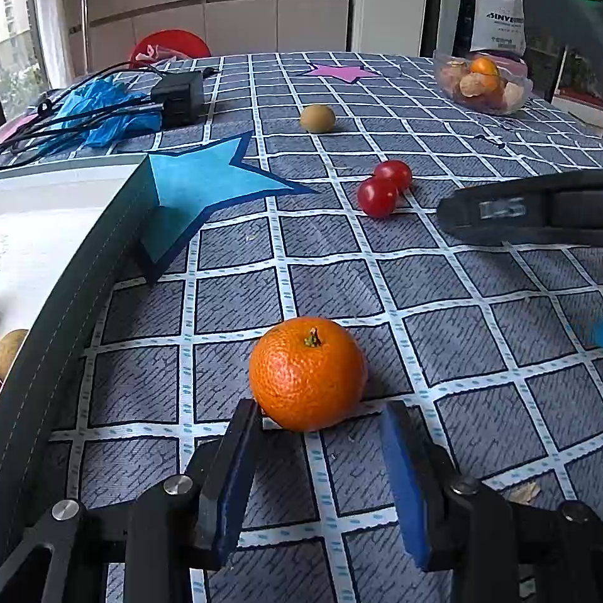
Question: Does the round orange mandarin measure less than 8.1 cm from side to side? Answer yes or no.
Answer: Yes

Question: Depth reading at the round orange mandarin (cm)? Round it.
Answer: 11 cm

